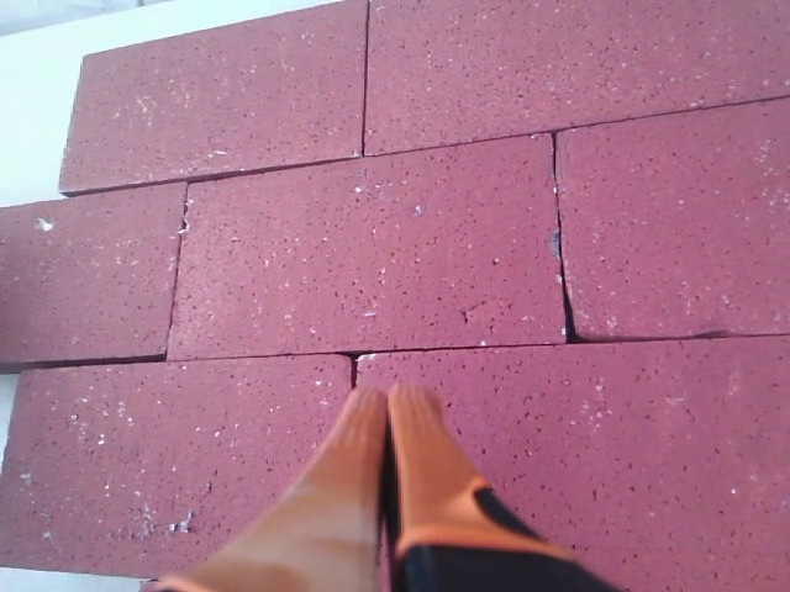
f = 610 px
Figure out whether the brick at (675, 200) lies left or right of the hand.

Hmm, right.

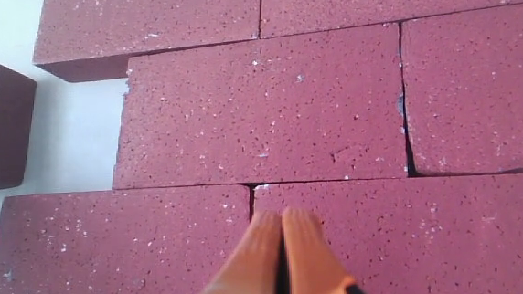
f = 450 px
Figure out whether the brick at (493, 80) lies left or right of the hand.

Hmm, right.

